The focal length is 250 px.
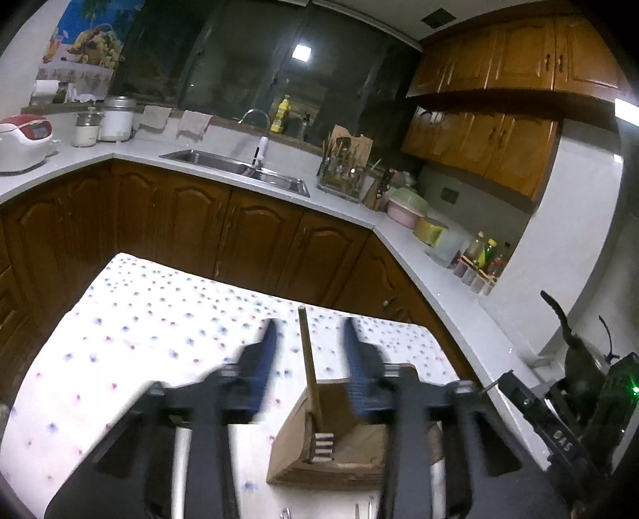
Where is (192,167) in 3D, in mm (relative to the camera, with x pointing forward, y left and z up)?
(999, 534, 440)

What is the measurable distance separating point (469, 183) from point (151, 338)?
165.0 centimetres

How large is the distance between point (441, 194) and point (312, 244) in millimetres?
1033

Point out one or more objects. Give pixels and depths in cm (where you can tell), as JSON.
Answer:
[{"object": "white dotted cloth", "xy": [160, 319], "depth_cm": 33.7}, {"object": "wooden utensil holder", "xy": [344, 447]}, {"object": "rice cooker", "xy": [24, 140]}, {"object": "wooden-handled fork", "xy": [314, 393]}, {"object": "sink", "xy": [236, 168]}]

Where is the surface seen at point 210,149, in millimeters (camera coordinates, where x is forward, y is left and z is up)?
(1434, 649, 751)

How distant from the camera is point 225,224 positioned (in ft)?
3.777

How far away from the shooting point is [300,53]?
1.318 m

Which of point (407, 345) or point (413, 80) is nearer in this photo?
point (407, 345)

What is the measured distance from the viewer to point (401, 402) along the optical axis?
0.204ft

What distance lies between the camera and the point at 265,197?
1110mm

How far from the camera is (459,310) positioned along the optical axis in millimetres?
671

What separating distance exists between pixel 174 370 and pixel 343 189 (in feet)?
4.661

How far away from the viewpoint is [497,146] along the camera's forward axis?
763 millimetres

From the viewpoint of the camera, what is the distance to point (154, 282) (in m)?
0.398

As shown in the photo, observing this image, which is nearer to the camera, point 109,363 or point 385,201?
point 109,363

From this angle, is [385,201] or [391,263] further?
[385,201]

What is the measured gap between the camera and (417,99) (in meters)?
1.334

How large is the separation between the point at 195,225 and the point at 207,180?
239mm
